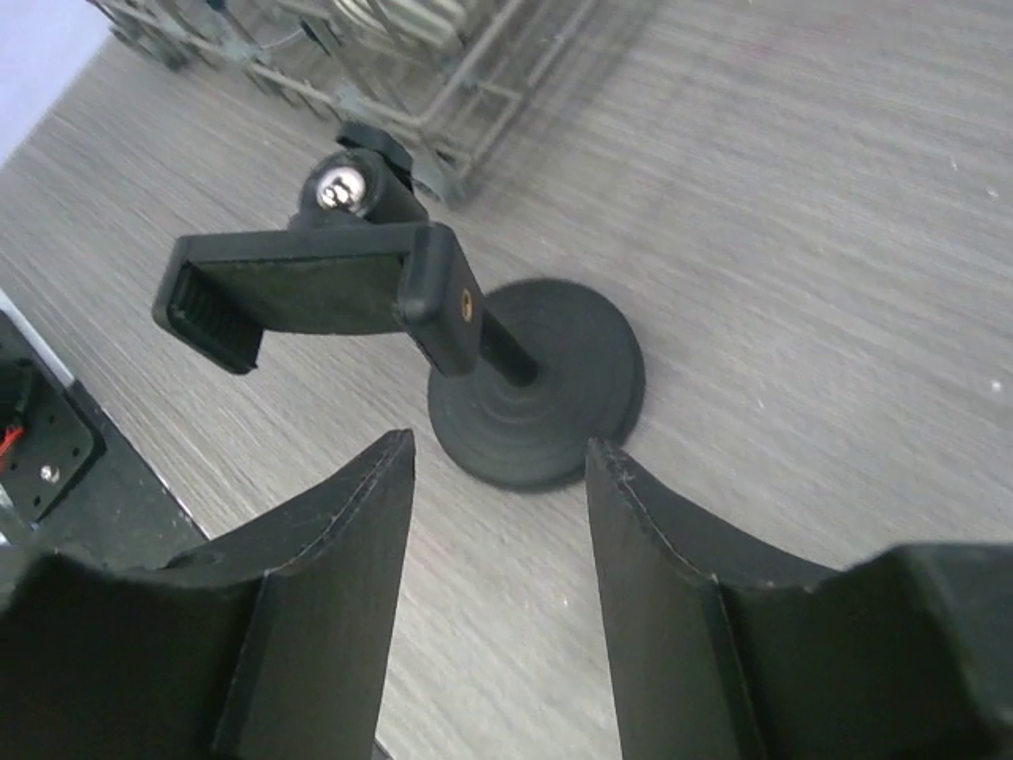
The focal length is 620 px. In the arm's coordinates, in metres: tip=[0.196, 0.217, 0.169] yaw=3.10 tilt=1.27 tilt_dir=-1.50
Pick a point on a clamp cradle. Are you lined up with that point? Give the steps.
Clamp cradle: at (535, 360)
Going straight down, the gripper lands at: (615, 535)
Gap right in the image ~ -0.031 m
Gap up in the image ~ 0.084 m
Image right, in the arm's axes = (cos(yaw), sin(yaw)) = (cos(3.10), sin(3.10)) = (-0.999, 0.042)
Image up, in the arm's axes = (-sin(yaw), cos(yaw)) = (-0.042, -0.999)
Move = gap right * image right + gap up * image up = -0.031 * (-0.999, 0.042) + 0.084 * (-0.042, -0.999) = (0.027, -0.085) m
Target = tip + move = (0.196, 0.217) + (0.027, -0.085) = (0.223, 0.132) m
Length of the move = sqrt(0.027**2 + (-0.085)**2) = 0.089 m
Lined up (within 0.02 m)? 0.089 >= 0.02, so no
